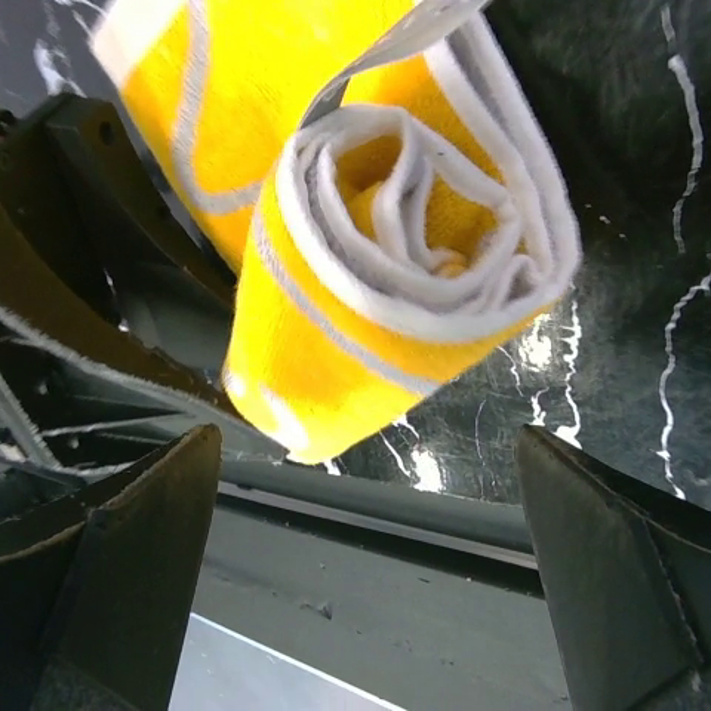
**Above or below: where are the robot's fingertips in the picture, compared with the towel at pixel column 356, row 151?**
Below.

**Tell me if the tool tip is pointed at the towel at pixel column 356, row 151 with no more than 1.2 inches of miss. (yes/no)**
No.

